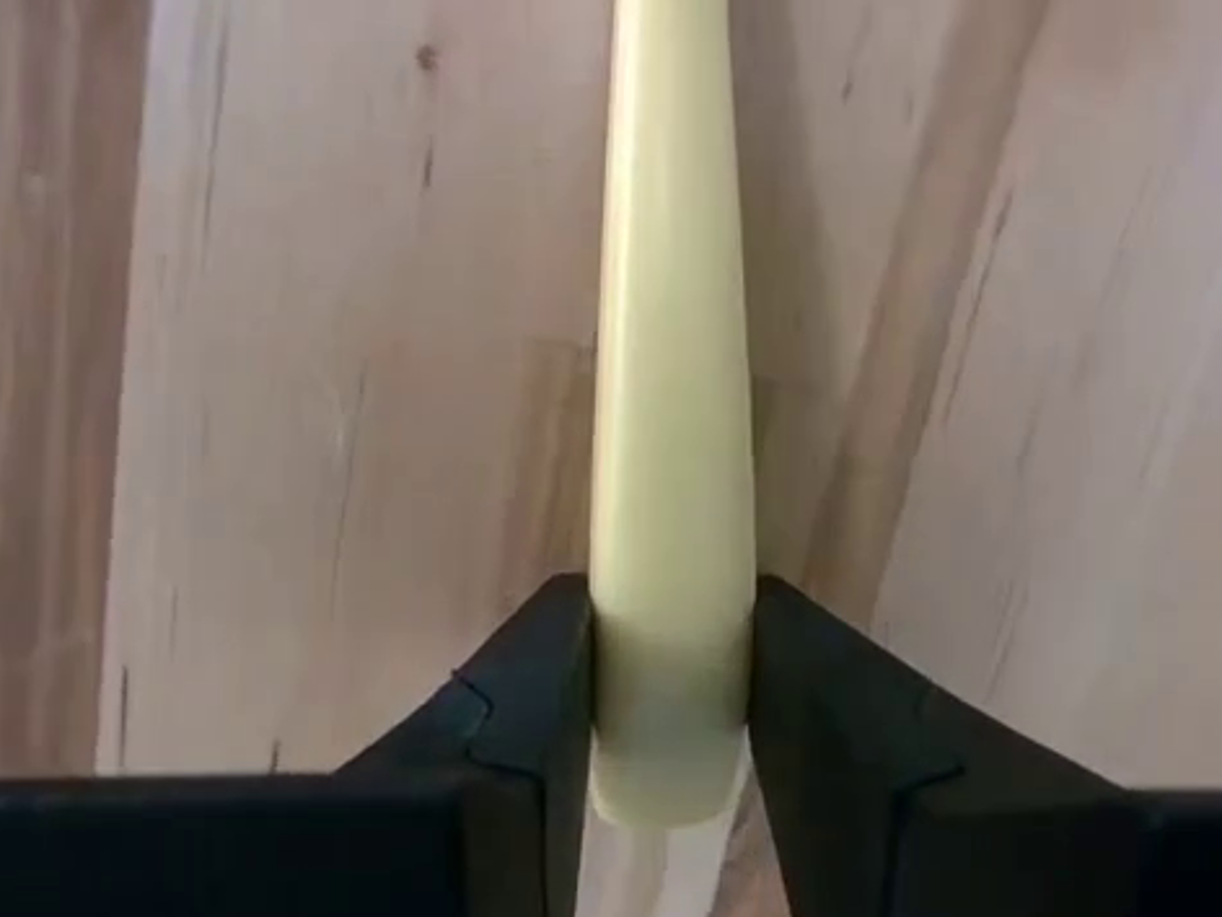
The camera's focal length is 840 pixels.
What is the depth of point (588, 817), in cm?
10.8
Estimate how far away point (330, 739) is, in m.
0.109
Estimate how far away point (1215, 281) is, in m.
0.098
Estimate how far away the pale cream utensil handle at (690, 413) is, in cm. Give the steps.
Real size ≈ 1.6 cm
Edges: (599, 413), (746, 413)
Size in the image = 746 − 599 = 147 px
Depth = focal length × real size ÷ size in the image = 840 × 1.6 ÷ 147 = 9.1 cm
